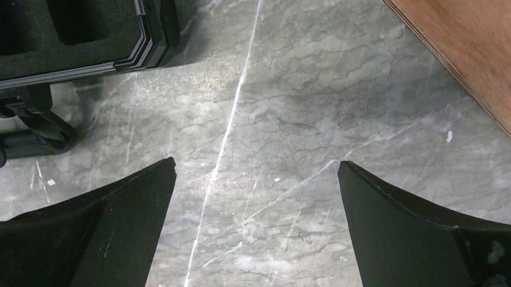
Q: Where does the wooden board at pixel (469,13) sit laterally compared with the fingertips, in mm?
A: 129 mm to the right to line up with the wooden board.
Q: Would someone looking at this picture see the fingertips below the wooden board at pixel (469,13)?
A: Yes.
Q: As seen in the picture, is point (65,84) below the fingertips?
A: No.
